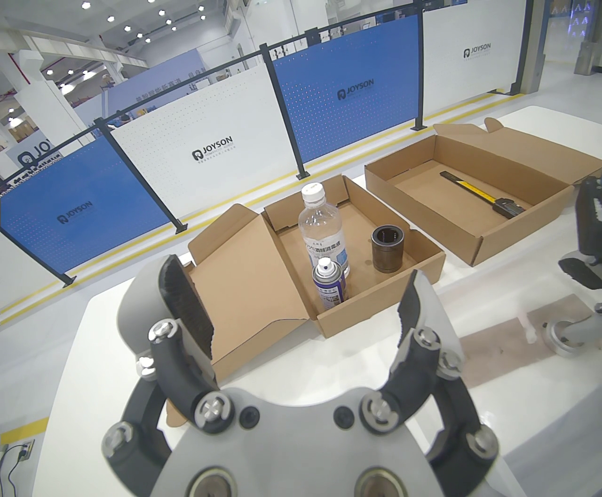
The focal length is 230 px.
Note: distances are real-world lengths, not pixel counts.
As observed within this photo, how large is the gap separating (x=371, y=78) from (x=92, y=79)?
3256 mm

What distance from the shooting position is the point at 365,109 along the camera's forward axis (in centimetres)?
225.5

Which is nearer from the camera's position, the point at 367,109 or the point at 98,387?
the point at 98,387

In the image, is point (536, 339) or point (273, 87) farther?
point (273, 87)

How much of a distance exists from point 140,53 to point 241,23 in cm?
138.6

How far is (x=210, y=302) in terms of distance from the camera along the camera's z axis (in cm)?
43.1

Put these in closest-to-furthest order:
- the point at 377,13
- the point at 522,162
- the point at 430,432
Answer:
the point at 430,432, the point at 522,162, the point at 377,13

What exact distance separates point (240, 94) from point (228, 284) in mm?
2128

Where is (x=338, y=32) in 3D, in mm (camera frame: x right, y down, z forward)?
(391, -2076, 1959)

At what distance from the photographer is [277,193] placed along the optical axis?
231.3 centimetres

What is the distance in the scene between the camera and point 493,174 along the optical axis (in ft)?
1.481

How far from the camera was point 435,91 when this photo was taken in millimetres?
2276

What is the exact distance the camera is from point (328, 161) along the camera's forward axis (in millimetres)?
2463

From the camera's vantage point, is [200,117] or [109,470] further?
[200,117]

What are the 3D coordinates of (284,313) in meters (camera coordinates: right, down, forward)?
(-0.016, 0.081, 0.325)

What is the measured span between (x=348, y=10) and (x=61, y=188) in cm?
338.7

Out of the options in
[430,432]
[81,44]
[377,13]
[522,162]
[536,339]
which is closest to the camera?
[430,432]

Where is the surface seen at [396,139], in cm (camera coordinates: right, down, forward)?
(108.8, -127.6, 239.4)

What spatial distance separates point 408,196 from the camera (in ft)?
1.387

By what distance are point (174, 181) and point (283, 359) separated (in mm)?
2401

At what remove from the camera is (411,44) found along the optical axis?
1.957 meters

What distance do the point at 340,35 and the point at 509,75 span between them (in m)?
2.084

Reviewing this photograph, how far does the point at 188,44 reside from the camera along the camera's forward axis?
2.643 metres
